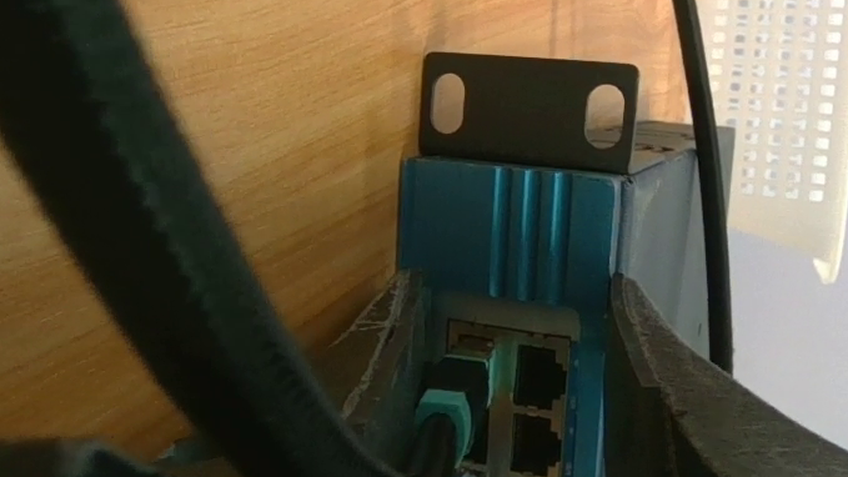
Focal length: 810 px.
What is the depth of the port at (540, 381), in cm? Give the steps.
Physical span ≈ 1.1 cm
Endpoints: (538, 408), (544, 347)
Span in pixels = √((544 − 538)² + (408 − 347)²) = 61 px
Distance = focal length × physical span / span in pixels = 810 × 1.1 / 61 = 14.6 cm
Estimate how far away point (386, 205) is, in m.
0.15
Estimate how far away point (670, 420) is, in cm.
8.4
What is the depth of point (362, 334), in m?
0.11
